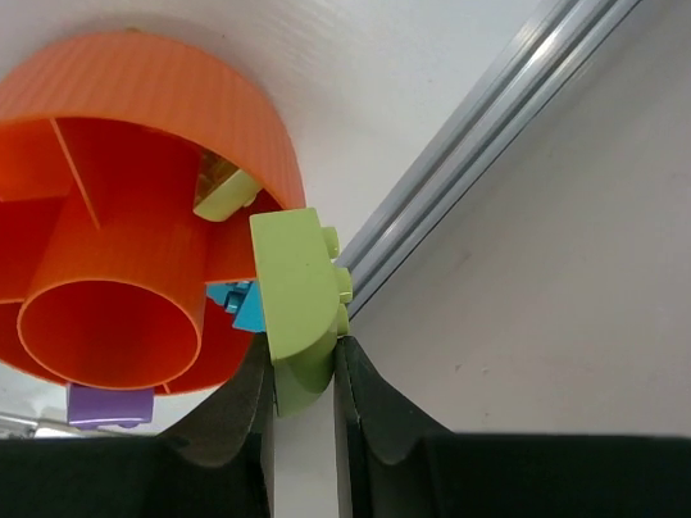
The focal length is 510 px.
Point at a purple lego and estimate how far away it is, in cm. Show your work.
Location: (94, 409)
Endpoints: (67, 406), (153, 406)
Apparent size = 153 − 67 = 86 px
Physical size ≈ 3.3 cm
Depth = focal length × physical size ÷ apparent size = 510 × 3.3 ÷ 86 = 19.6 cm
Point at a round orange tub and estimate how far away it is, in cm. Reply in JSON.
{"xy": [54, 240], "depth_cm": 17.7}
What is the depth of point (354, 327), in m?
0.42
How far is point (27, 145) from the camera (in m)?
0.23
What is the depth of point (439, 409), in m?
0.31
